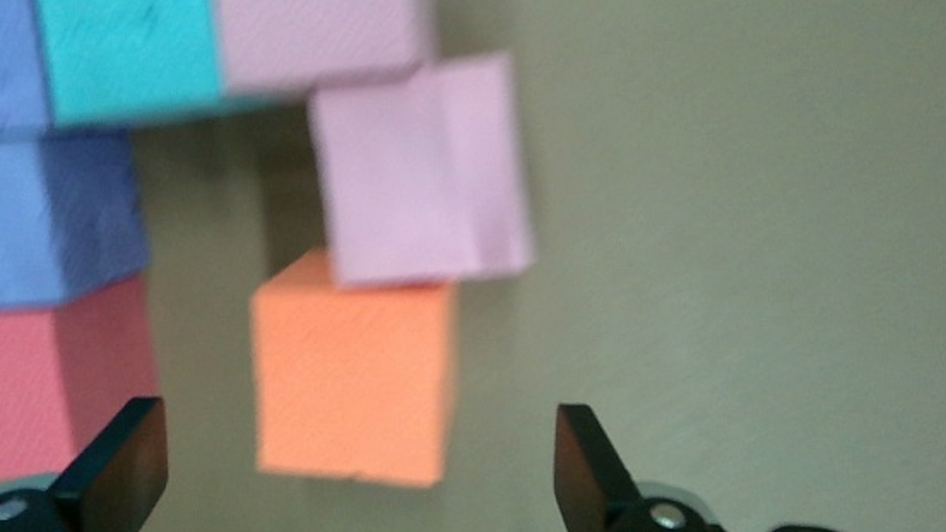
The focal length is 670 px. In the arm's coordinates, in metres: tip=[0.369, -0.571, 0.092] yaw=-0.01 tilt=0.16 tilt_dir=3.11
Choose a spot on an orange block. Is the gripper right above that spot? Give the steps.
Orange block: at (356, 360)
Going straight down, the gripper lands at: (386, 387)
Error right in the image ≈ -0.009 m
Error up in the image ≈ 0.008 m
Image right, in the arm's axes = (cos(yaw), sin(yaw)) = (cos(-0.01), sin(-0.01)) = (1.000, -0.010)
Image up, in the arm's axes = (-sin(yaw), cos(yaw)) = (0.010, 1.000)
Move = error right × image right + error up × image up = -0.009 × (1.000, -0.010) + 0.008 × (0.010, 1.000) = (-0.009, 0.008) m
Goal = tip + move = (0.369, -0.571) + (-0.009, 0.008) = (0.360, -0.563) m
Distance to move = √((-0.009)² + 0.008²) = 0.012 m
Lined up (within 0.02 m)? 0.012 < 0.02, so yes
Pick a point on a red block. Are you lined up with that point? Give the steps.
Red block: at (24, 394)
Going straight down, the gripper lands at: (386, 387)
Error right in the image ≈ -0.129 m
Error up in the image ≈ -0.011 m
Image right, in the arm's axes = (cos(yaw), sin(yaw)) = (cos(-0.01), sin(-0.01)) = (1.000, -0.010)
Image up, in the arm's axes = (-sin(yaw), cos(yaw)) = (0.010, 1.000)
Move = error right × image right + error up × image up = -0.129 × (1.000, -0.010) + (-0.011) × (0.010, 1.000) = (-0.129, -0.010) m
Goal = tip + move = (0.369, -0.571) + (-0.129, -0.010) = (0.240, -0.581) m
Distance to move = √((-0.129)² + (-0.010)²) = 0.129 m
Lined up (within 0.02 m)? 0.129 ≥ 0.02, so no
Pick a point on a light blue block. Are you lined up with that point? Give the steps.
Light blue block: at (125, 9)
Going straight down, the gripper lands at: (386, 387)
Error right in the image ≈ -0.081 m
Error up in the image ≈ 0.115 m
Image right, in the arm's axes = (cos(yaw), sin(yaw)) = (cos(-0.01), sin(-0.01)) = (1.000, -0.010)
Image up, in the arm's axes = (-sin(yaw), cos(yaw)) = (0.010, 1.000)
Move = error right × image right + error up × image up = -0.081 × (1.000, -0.010) + 0.115 × (0.010, 1.000) = (-0.080, 0.116) m
Goal = tip + move = (0.369, -0.571) + (-0.080, 0.116) = (0.289, -0.455) m
Distance to move = √((-0.080)² + 0.116²) = 0.141 m
Lined up (within 0.02 m)? 0.141 ≥ 0.02, so no
